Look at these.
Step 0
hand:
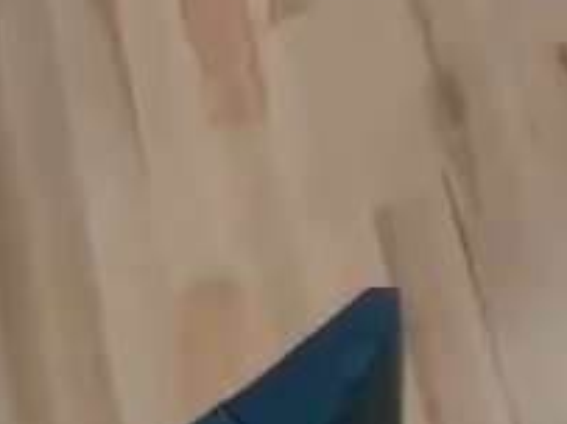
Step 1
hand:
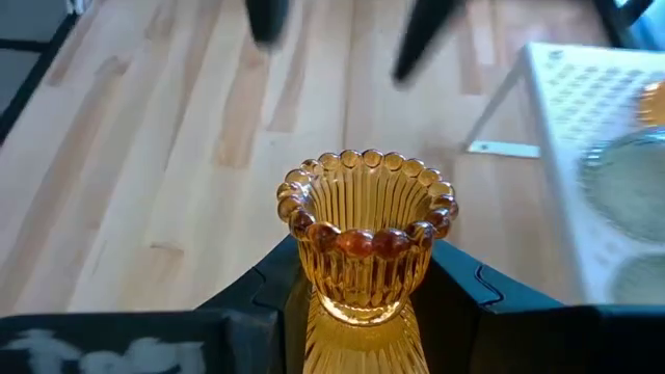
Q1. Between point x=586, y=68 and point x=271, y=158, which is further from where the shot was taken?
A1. point x=271, y=158

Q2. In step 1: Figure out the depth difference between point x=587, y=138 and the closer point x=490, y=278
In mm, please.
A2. 153 millimetres

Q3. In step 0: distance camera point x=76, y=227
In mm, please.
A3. 595 millimetres

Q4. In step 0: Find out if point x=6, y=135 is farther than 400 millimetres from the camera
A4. yes

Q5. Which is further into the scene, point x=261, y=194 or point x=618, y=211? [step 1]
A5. point x=261, y=194

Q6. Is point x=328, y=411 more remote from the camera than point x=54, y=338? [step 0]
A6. no

